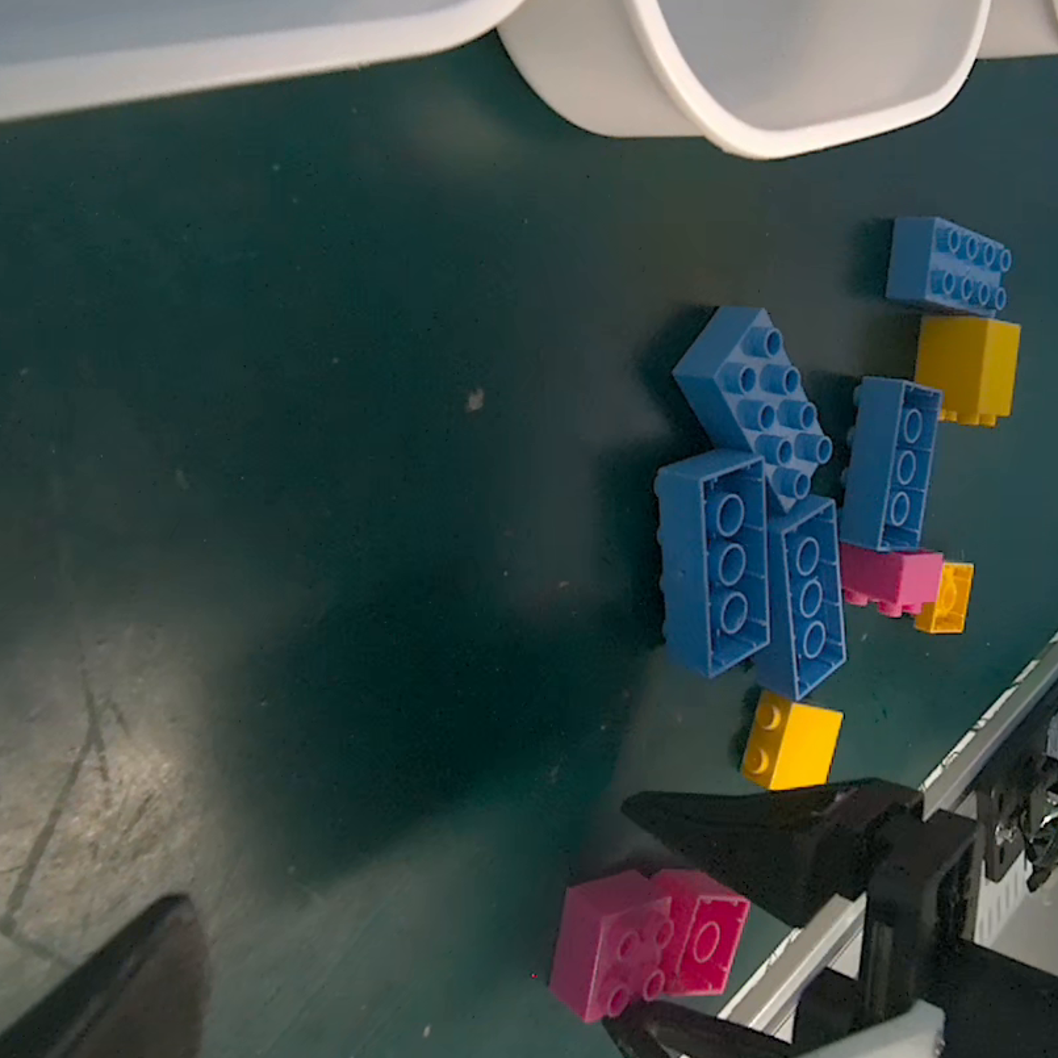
If you spun the picture half a turn, which of the yellow brick at (966, 347) or the pink lego at (895, 582) would sit lower in the frame? Answer in JSON. -> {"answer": "the yellow brick"}
Told to pick the object farther left in the photo, which should the robot choose: the pink lego at (895, 582) or the pink brick at (615, 921)? Answer in JSON. -> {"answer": "the pink brick"}
Turn the picture a full 360 degrees. Is the pink brick at (615, 921) now to the left or right of the yellow brick at (966, 347)? Answer in JSON. -> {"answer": "left"}
Pulling the yellow brick at (966, 347) toward the side edge of the photo it's closest to: left or right? Answer in JSON. -> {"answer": "right"}
If the wrist camera were rolled a half turn about its viewing axis before the shot, which side of the blue lego at (711, 494) would the pink lego at (895, 582) appear on, right or left? Answer in JSON. -> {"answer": "left"}
